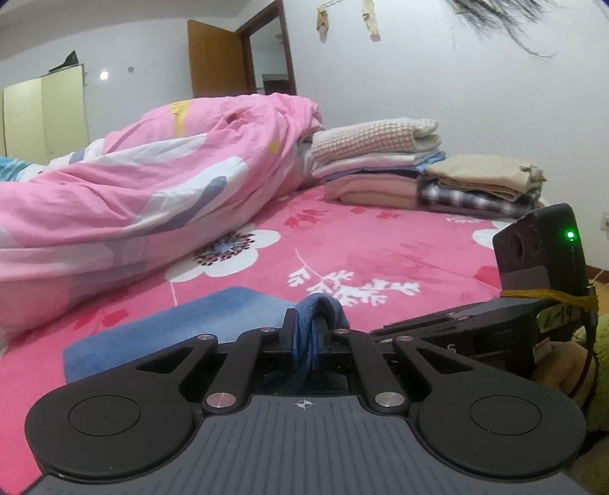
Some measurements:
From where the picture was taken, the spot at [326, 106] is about 77.7 inches away.
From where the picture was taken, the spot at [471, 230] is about 17.6 inches away.
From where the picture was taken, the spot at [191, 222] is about 20.1 inches away.
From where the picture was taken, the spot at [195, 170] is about 22.5 inches away.
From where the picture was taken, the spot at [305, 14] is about 67.6 inches away.
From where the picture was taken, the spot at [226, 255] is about 20.9 inches away.
